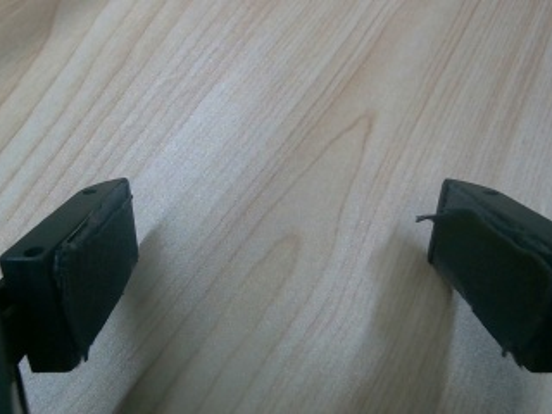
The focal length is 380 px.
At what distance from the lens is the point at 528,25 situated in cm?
14.4

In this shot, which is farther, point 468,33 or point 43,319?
point 468,33

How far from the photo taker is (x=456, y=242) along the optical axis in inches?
3.34

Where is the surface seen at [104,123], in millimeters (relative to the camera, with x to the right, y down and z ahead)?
(-55, -27, 116)

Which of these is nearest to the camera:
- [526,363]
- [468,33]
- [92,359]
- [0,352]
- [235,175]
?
[0,352]

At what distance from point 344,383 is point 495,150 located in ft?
0.28

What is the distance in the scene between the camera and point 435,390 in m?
0.09

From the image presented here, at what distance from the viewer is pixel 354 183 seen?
0.365ft

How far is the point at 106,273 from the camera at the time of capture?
7.4 centimetres

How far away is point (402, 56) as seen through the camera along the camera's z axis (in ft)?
0.44

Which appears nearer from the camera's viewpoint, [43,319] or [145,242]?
[43,319]

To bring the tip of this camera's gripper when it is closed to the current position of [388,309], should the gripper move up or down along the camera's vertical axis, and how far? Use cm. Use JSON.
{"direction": "down", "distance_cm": 2.4}

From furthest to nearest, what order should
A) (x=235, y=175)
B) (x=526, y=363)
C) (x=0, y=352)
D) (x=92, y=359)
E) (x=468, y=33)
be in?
(x=468, y=33) > (x=235, y=175) > (x=92, y=359) > (x=526, y=363) > (x=0, y=352)

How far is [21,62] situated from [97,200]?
86 mm

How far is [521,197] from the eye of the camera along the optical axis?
0.11m

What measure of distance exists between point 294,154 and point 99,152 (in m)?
0.06

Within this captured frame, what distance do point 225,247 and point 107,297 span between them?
0.03 metres

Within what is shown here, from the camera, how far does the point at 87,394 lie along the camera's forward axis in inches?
3.32

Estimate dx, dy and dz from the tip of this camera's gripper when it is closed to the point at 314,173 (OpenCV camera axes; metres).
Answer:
(0.008, -0.012, 0.000)

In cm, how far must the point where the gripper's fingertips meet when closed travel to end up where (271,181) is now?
1.1

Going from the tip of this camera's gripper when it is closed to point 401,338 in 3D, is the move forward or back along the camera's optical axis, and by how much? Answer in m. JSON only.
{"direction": "back", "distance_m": 0.018}

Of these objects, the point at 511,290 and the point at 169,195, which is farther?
the point at 169,195

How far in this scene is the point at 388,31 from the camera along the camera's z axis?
0.14m

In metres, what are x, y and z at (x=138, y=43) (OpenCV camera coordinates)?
(-0.049, -0.058, 0.131)

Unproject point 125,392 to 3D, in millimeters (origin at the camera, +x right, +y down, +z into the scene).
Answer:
(-35, 43, 85)

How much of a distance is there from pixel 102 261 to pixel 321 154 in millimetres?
70
